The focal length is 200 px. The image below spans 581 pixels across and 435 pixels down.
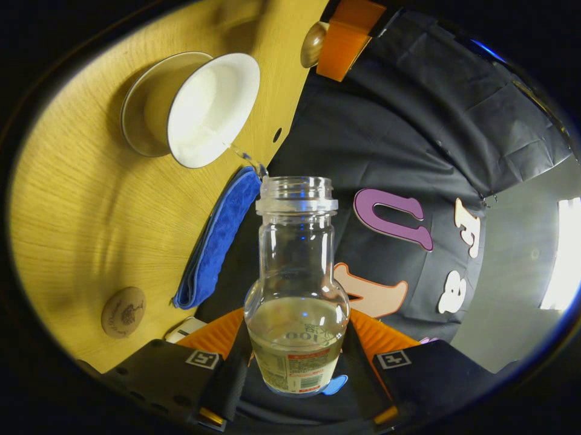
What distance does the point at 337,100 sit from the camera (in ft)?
2.43

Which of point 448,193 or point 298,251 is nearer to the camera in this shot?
point 298,251

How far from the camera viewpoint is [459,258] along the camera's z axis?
0.72 m

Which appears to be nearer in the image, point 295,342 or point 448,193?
point 295,342

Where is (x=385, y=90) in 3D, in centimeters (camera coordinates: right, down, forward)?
(43.9, -69.7, 65.3)

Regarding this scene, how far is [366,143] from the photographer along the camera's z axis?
778 mm

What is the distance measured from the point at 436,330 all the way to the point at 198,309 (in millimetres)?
1020

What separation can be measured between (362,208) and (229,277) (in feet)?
1.70

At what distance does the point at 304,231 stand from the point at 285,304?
43mm

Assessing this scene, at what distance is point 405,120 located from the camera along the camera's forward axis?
723mm

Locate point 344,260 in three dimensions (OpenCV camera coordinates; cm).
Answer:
(17.3, 15.6, 59.6)

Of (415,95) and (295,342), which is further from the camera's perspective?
(415,95)

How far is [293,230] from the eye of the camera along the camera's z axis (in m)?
0.09

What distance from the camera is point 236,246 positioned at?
1.922ft

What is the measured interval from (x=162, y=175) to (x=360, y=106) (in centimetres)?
90.8

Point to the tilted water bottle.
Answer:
(295, 284)

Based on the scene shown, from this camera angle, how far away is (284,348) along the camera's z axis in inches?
3.05

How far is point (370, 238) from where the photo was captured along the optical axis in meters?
0.63
